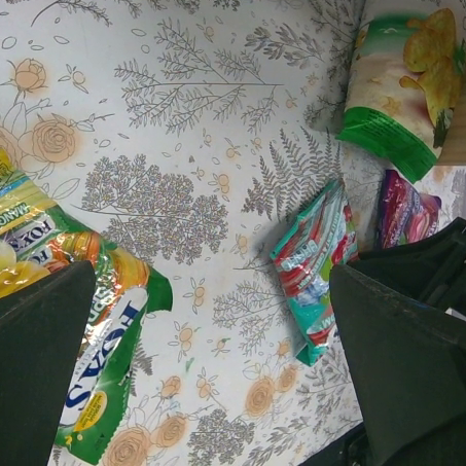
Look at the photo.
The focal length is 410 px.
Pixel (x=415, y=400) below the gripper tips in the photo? yes
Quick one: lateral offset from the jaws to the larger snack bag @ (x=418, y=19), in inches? 7.7 right
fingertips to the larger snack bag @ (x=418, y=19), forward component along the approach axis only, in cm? 31.5
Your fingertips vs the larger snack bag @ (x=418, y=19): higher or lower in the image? lower
